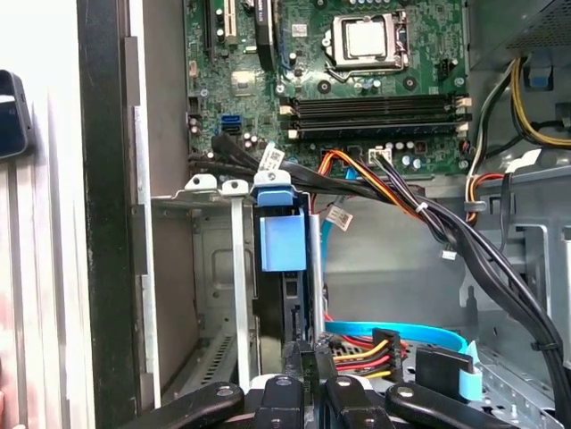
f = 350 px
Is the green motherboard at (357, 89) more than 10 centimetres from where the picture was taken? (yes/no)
Yes.
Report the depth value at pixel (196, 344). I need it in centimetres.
Depth: 29.2 centimetres.
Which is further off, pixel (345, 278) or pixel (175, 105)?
It would be pixel (345, 278).
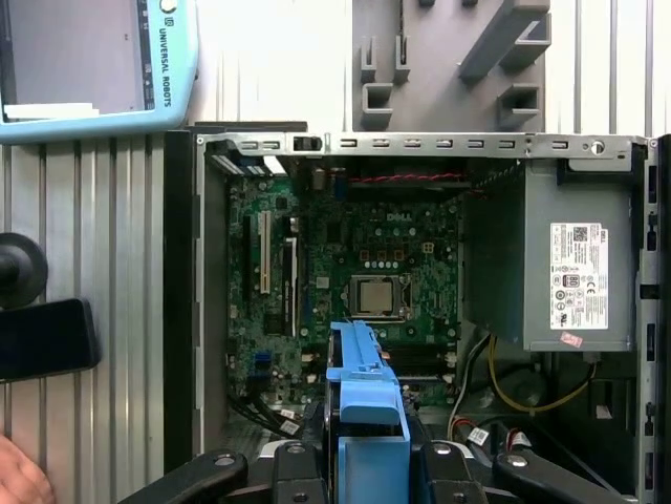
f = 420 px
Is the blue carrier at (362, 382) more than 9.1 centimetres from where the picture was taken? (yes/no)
Yes.
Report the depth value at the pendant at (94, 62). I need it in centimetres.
Depth: 42.6 centimetres.
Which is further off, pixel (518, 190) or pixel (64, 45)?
It would be pixel (64, 45).
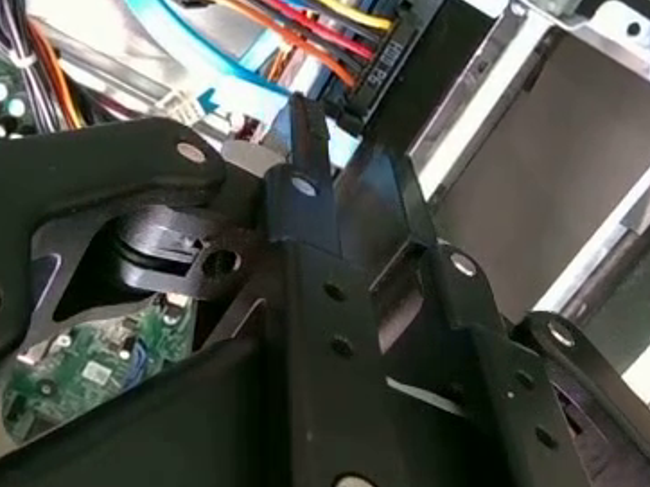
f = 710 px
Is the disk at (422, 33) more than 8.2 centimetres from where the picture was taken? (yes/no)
Yes.
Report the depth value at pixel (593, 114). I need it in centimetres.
Depth: 23.6 centimetres.
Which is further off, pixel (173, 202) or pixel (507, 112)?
It would be pixel (507, 112).
